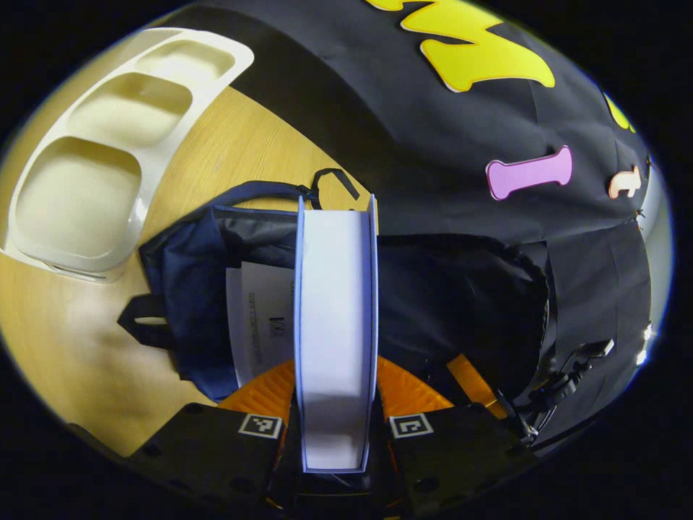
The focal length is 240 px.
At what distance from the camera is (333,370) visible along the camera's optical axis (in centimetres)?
10.4

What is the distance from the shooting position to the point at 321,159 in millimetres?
493

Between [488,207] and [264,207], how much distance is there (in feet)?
2.12

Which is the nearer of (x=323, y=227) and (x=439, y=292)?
(x=323, y=227)

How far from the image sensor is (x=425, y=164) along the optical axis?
0.49 meters

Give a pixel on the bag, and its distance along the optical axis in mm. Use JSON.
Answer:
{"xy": [191, 289], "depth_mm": 199}

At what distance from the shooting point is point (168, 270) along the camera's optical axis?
176mm

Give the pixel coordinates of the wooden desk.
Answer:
(61, 347)

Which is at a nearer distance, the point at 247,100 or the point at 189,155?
the point at 189,155

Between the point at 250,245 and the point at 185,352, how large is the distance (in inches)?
6.18

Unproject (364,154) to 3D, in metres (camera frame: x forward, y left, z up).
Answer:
(0.498, -0.045, 0.286)

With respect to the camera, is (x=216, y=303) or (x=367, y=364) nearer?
(x=367, y=364)

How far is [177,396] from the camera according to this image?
157mm

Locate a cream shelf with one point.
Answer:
[111,144]

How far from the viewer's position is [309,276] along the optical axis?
0.376 feet

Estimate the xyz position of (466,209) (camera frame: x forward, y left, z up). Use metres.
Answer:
(0.655, -0.391, 0.184)

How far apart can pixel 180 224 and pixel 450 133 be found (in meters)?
0.51

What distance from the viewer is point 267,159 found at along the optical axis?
0.35 meters

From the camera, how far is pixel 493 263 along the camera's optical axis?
210 millimetres

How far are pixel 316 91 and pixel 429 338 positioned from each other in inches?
19.12
